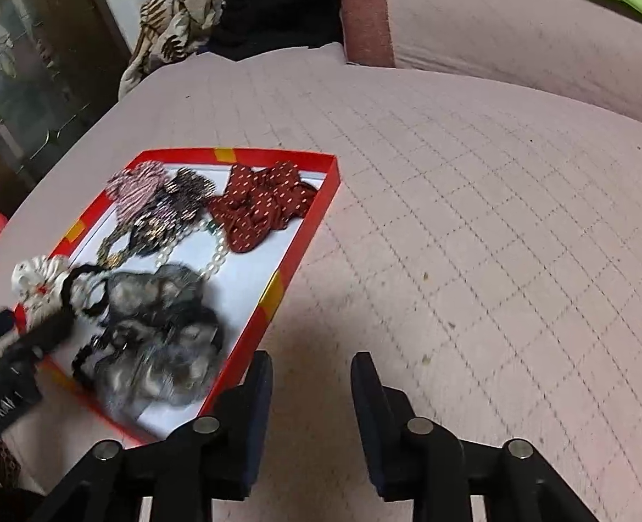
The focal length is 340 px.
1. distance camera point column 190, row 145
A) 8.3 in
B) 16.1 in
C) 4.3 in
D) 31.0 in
B
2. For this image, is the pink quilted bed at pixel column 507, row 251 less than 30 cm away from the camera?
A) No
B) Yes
B
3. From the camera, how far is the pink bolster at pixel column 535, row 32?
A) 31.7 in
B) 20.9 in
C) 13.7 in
C
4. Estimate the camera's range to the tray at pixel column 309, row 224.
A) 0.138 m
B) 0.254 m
B
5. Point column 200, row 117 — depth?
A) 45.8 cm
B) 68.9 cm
A
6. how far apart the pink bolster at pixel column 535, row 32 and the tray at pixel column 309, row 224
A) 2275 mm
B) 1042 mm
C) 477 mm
C
